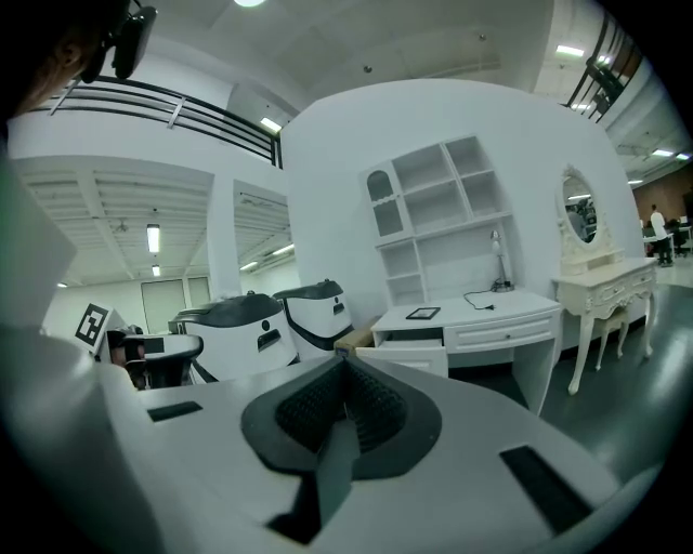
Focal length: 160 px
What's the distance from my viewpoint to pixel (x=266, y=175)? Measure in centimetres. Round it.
Close to 178 cm.
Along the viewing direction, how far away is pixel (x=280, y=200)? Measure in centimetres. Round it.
Approximately 209 cm.
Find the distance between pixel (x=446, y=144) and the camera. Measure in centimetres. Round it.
Roughly 85 cm from the viewpoint.
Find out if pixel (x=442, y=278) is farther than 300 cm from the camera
No.
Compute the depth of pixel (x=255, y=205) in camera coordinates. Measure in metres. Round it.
Pixel (x=255, y=205) sits about 2.41 m away.
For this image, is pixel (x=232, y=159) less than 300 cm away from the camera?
Yes.
